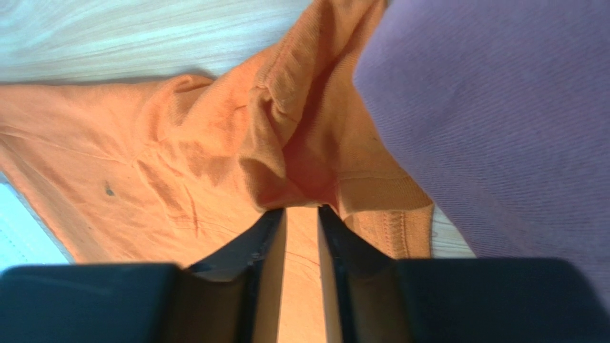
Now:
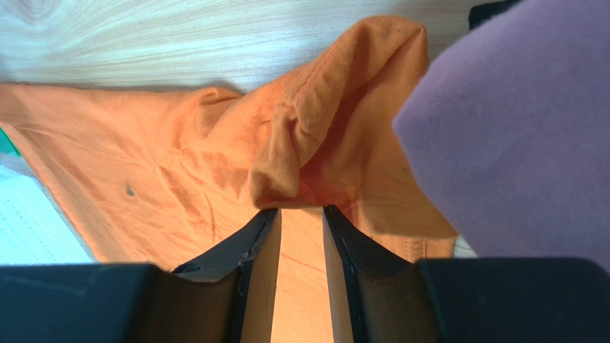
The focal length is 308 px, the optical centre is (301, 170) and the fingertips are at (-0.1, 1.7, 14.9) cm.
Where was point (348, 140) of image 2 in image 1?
[322, 117]
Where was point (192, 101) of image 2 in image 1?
[166, 89]
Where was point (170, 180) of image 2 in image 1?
[149, 175]
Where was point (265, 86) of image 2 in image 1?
[236, 67]
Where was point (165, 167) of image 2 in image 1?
[143, 161]
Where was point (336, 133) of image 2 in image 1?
[311, 110]
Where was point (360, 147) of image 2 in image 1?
[333, 123]
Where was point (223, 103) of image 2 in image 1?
[197, 90]
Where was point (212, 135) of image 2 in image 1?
[187, 121]
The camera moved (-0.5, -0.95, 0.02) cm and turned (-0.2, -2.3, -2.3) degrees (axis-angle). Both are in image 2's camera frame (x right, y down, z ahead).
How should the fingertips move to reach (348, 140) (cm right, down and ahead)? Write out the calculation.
Same point in image 1: (322, 117)
Lens distortion: small
Corrected for the turn = (322, 117) rotated by (0.2, 2.3, 2.3) degrees = (337, 117)
Parallax in y = 117 - 140 = -23 px
Pixels from centre = 117 - 170 = -53 px
Depth = (focal length * move down - pixels from centre * move ahead) / parallax = (308 * (-0.95) - (-53) * 0.02) / (-23) = (-292.6 - (-1.06)) / (-23) = -291.54 / (-23) = 12.7 cm
Right of the camera = (x - centre x) * depth / focal length = (348 - 301) * 12.7 / 308 = 1.9 cm
Down from the camera = (y - centre y) * depth / focal length = (140 - 170) * 12.7 / 308 = -1.2 cm
Offset = (right, down, depth) - fingertips = (1.9, -1.2, 12.7) - (-0.1, 1.7, 14.9) = (2.0, -2.9, -2.2) cm
Between the fingers? no
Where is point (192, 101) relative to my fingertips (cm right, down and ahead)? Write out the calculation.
Same point in image 1: (166, 89)
Lens distortion: small
Corrected for the turn = (166, 89) rotated by (0.2, 2.3, 2.3) degrees = (184, 84)
Parallax in y = 84 - 101 = -17 px
Pixels from centre = 84 - 170 = -86 px
Depth = (focal length * move down - pixels from centre * move ahead) / parallax = (308 * (-0.95) - (-86) * 0.02) / (-17) = (-292.6 - (-1.72)) / (-17) = -290.88 / (-17) = 17.1 cm
Right of the camera = (x - centre x) * depth / focal length = (192 - 301) * 17.1 / 308 = -6.1 cm
Down from the camera = (y - centre y) * depth / focal length = (101 - 170) * 17.1 / 308 = -3.8 cm
Offset = (right, down, depth) - fingertips = (-6.1, -3.8, 17.1) - (-0.1, 1.7, 14.9) = (-6.0, -5.5, 2.2) cm
Between the fingers? no
